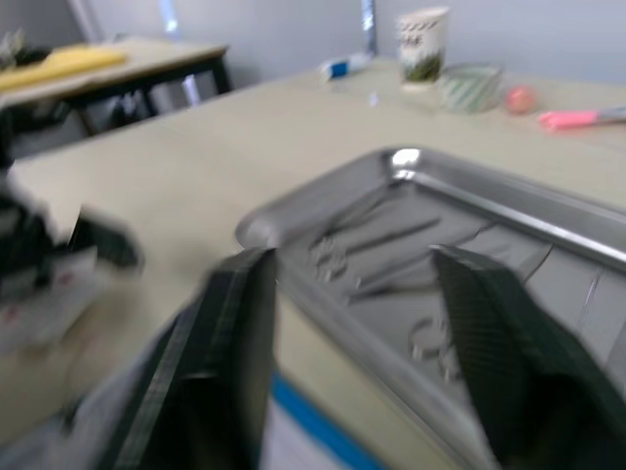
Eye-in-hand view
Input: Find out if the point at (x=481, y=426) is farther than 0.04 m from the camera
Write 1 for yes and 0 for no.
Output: 1
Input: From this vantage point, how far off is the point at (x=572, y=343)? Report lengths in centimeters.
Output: Estimated at 6.3 cm.
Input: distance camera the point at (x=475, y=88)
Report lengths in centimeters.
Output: It's 49.6 cm away.
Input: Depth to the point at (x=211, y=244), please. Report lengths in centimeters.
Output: I'd estimate 33.2 cm.
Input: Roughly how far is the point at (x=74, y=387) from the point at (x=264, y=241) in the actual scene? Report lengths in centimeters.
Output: approx 16.1 cm
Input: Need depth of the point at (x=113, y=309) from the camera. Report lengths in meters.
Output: It's roughly 0.280 m from the lens.
